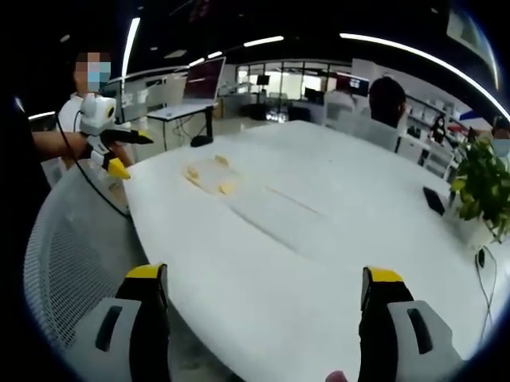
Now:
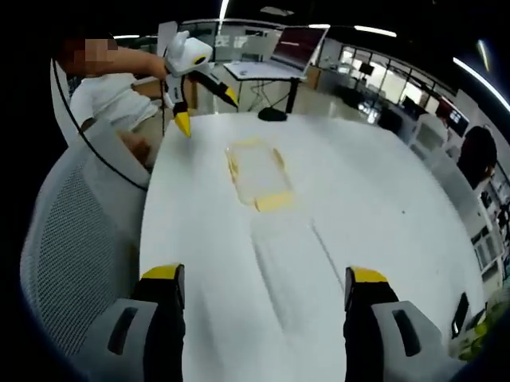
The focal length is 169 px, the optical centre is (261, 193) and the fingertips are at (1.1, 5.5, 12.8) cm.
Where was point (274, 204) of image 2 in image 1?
[236, 187]
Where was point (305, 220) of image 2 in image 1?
[261, 187]
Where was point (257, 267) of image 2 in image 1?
[247, 223]
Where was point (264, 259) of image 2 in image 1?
[247, 217]
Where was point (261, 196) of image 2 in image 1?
[223, 184]
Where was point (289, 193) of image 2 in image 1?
[241, 178]
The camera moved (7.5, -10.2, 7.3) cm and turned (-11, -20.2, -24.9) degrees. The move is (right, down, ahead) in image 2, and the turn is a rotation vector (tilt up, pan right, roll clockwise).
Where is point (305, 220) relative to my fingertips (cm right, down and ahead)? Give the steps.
In image 1: (261, 187)
Lens distortion: small
Without the rotation = (261, 187) rotated by (11, 20.2, 24.9) degrees = (333, 167)
Shift in y = 167 - 220 = -53 px
Pixels from centre = 167 - 193 = -26 px
Depth = (focal length * move down - pixels from centre * move ahead) / shift = (169 * (-10.2) - (-26) * 7.3) / (-53) = (-1723.8 - (-189.8)) / (-53) = -1534 / (-53) = 28.9 cm
Right of the camera: about 7.7 cm
Down from the camera: about 4.6 cm
From the fingertips = (right, down, depth) - fingertips = (7.7, 4.6, 28.9) - (1.1, 5.5, 12.8) = (6.6, -0.9, 16.1) cm
If I closed now, would that point be between the fingertips? no
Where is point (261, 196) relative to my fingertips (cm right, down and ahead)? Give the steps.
In image 1: (223, 184)
Lens distortion: small
Without the rotation = (223, 184) rotated by (11, 20.2, 24.9) degrees = (296, 149)
Shift in y = 149 - 196 = -47 px
Pixels from centre = 149 - 193 = -44 px
Depth = (focal length * move down - pixels from centre * move ahead) / shift = (169 * (-10.2) - (-44) * 7.3) / (-47) = (-1723.8 - (-321.2)) / (-47) = -1402.6 / (-47) = 29.8 cm
Right of the camera = (x - centre x) * depth / focal length = (261 - 261) * 29.8 / 169 = 0.0 cm
Down from the camera = (y - centre y) * depth / focal length = (196 - 193) * 29.8 / 169 = 0.5 cm
From the fingertips = (right, down, depth) - fingertips = (0.0, 0.5, 29.8) - (1.1, 5.5, 12.8) = (-1.1, -5.0, 17.0) cm
If I closed now, would that point be between the fingertips? no
